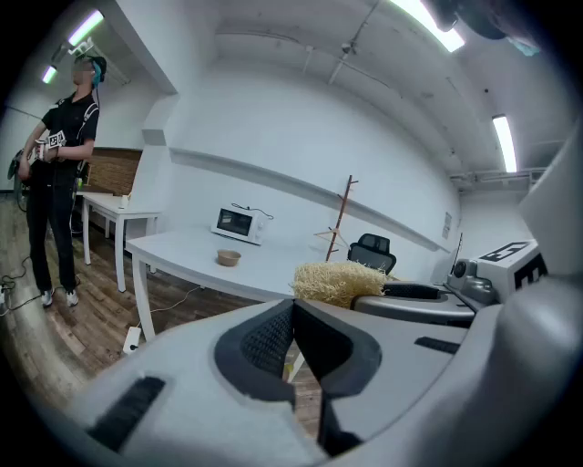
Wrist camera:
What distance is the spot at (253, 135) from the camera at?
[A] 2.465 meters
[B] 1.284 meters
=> B
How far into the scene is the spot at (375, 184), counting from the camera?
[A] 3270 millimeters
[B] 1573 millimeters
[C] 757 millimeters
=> B
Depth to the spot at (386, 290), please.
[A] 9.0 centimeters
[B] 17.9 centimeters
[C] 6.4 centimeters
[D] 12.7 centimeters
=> D
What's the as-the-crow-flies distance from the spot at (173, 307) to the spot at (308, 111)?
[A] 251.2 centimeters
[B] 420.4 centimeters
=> A
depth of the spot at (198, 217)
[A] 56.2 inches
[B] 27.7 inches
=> A
